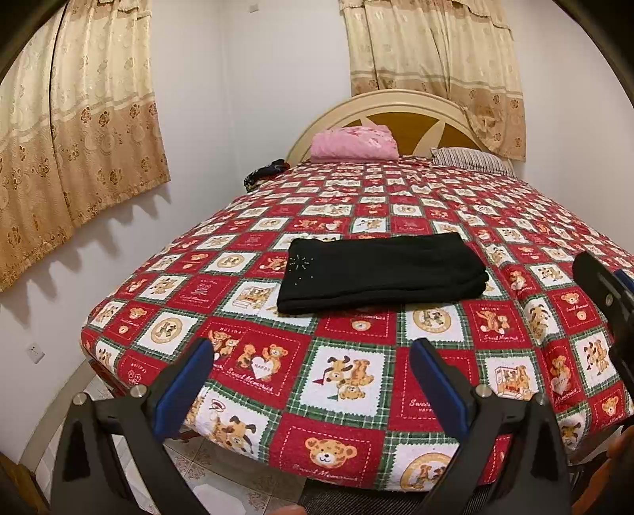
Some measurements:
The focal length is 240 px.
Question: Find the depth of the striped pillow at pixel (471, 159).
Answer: approximately 121.3 centimetres

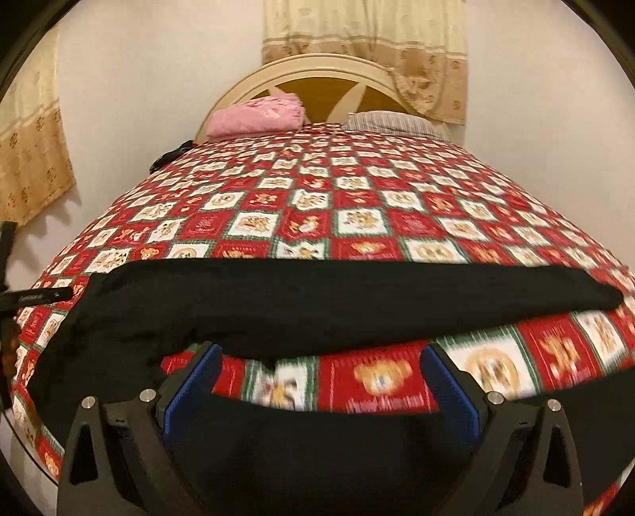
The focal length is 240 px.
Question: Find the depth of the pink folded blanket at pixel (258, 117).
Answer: approximately 114.2 centimetres

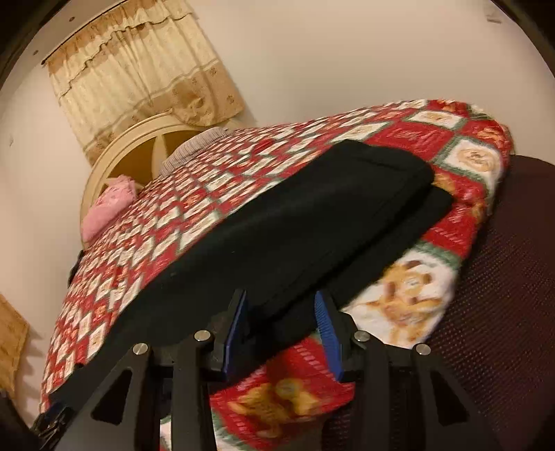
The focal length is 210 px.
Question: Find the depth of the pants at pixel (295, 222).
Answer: approximately 16.1 centimetres

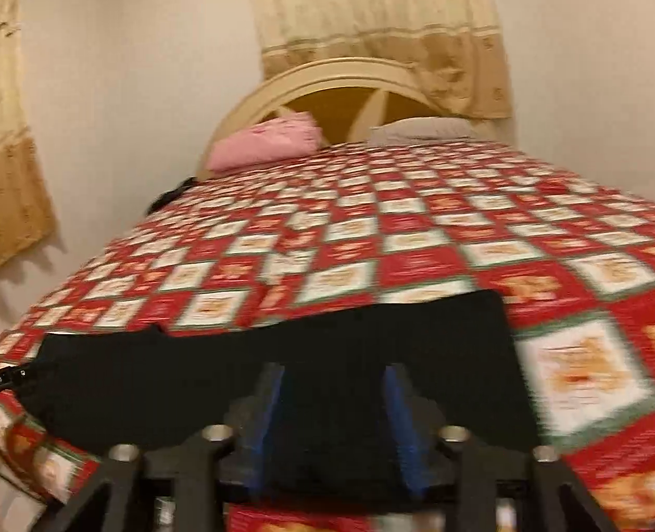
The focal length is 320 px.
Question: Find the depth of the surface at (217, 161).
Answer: approximately 154.6 centimetres

